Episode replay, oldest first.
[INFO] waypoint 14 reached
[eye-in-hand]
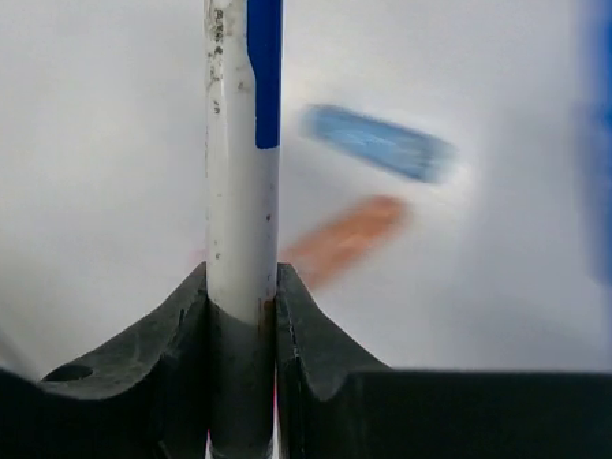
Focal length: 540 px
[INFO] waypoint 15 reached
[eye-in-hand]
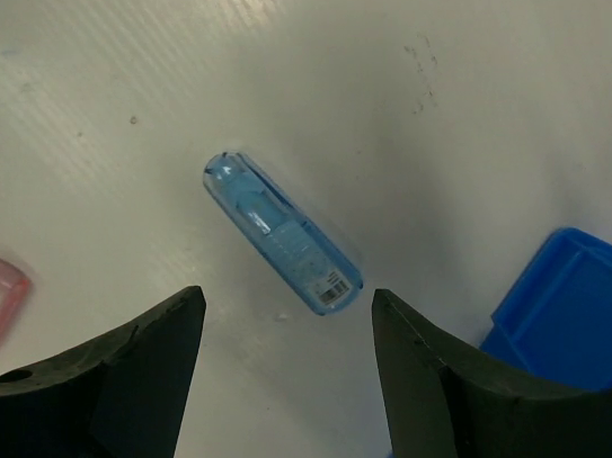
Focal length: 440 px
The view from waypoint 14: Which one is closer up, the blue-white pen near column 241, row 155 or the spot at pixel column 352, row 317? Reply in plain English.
Of the blue-white pen near column 241, row 155 and the spot at pixel column 352, row 317, the one in front from the camera's view is the blue-white pen near column 241, row 155.
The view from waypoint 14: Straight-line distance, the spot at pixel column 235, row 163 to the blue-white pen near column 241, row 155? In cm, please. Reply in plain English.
From the spot at pixel column 235, row 163 to the blue-white pen near column 241, row 155 it is 0.2 centimeters.
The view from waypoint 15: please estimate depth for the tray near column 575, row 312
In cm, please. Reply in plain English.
From the lens, the tray near column 575, row 312 is about 18.2 centimeters away.
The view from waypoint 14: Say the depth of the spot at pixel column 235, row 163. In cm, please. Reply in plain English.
The spot at pixel column 235, row 163 sits 10.1 centimeters from the camera.
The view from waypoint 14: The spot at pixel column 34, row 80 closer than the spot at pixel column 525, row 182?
no
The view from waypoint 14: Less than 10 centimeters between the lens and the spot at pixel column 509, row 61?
no
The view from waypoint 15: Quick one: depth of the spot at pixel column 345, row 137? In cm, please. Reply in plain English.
The spot at pixel column 345, row 137 is at a depth of 18.0 centimeters.
